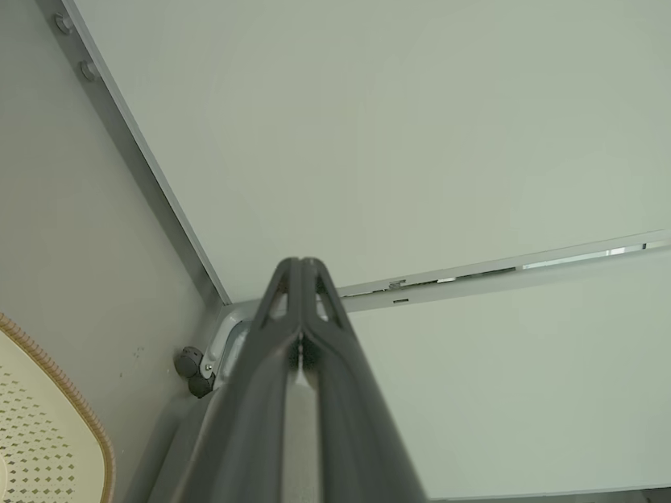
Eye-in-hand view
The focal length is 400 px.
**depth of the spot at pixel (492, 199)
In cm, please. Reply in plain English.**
Seen from the camera, the spot at pixel (492, 199) lies at a depth of 78.6 cm.

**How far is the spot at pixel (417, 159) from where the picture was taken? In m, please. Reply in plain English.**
Along the camera's viewing axis, the spot at pixel (417, 159) is 0.745 m out.

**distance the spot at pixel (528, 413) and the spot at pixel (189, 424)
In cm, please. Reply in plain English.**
The Euclidean distance from the spot at pixel (528, 413) to the spot at pixel (189, 424) measures 91.7 cm.

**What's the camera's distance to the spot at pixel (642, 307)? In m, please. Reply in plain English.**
The spot at pixel (642, 307) sits 0.918 m from the camera.

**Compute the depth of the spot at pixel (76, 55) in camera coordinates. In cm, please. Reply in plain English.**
Seen from the camera, the spot at pixel (76, 55) lies at a depth of 69.1 cm.

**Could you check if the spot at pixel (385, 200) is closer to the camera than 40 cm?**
no

